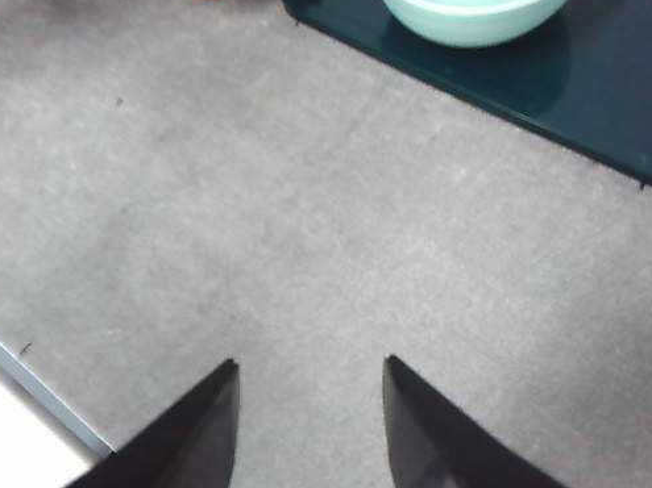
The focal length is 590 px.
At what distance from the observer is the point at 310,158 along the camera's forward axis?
0.331 metres

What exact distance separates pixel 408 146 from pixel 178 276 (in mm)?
144

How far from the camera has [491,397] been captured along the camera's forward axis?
271 mm

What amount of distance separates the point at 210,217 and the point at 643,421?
0.753ft

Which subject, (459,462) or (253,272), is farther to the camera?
(253,272)

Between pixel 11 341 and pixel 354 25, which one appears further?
pixel 354 25

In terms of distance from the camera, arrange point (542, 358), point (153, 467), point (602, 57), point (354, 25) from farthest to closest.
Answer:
point (354, 25)
point (602, 57)
point (542, 358)
point (153, 467)

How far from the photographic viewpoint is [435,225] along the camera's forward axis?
304 millimetres

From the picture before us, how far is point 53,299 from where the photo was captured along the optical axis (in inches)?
12.97

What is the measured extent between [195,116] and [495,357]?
0.218m

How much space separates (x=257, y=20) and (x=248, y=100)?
0.195ft

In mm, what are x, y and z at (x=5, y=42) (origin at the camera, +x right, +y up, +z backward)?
(-223, 141, -408)

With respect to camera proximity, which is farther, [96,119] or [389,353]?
[96,119]

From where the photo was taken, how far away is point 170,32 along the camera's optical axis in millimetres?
383

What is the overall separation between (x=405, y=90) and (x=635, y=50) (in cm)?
11.9

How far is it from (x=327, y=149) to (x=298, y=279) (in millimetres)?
77

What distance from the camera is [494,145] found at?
31.4 centimetres

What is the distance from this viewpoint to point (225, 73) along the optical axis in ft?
1.192

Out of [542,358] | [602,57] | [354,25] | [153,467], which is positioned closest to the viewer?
[153,467]

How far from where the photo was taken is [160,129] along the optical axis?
1.172 ft

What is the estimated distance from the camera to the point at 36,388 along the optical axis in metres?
0.315

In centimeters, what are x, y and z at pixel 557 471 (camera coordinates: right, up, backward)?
(9.8, -9.6, -25.7)

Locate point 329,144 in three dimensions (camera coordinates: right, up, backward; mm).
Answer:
(2, 56, -332)
